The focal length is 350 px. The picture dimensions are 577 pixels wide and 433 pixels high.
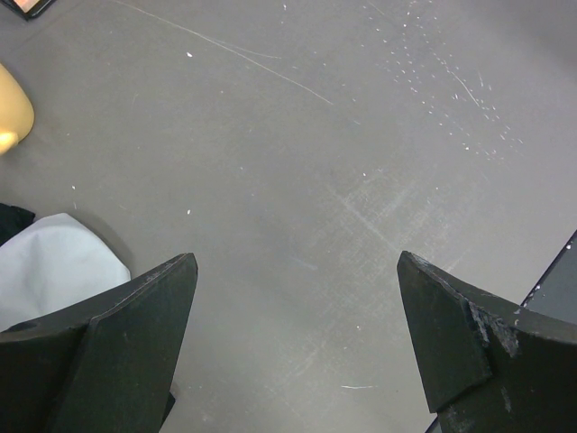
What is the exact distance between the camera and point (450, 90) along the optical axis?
0.36 meters

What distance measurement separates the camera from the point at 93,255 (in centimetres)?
28.4

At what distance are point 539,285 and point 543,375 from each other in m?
0.33

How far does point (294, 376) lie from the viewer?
0.30 meters

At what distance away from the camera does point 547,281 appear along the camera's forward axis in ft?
1.09

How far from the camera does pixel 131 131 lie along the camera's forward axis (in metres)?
0.33

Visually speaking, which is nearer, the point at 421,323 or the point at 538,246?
the point at 421,323

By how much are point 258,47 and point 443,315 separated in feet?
1.10

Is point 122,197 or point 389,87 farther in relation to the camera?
point 389,87

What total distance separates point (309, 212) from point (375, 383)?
0.16 meters

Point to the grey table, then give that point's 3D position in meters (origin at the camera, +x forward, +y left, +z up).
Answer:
(315, 135), at (0.344, -0.022, 0.079)

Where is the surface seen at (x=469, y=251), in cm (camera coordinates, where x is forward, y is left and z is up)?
(33.4, -16.8, -3.2)

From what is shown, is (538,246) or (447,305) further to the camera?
(538,246)

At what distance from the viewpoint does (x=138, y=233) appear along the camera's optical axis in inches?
12.37

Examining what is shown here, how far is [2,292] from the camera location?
236mm

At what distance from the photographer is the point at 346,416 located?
0.981ft

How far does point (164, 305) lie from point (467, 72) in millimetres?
387

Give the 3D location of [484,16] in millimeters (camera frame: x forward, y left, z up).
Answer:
(384, -211, 221)
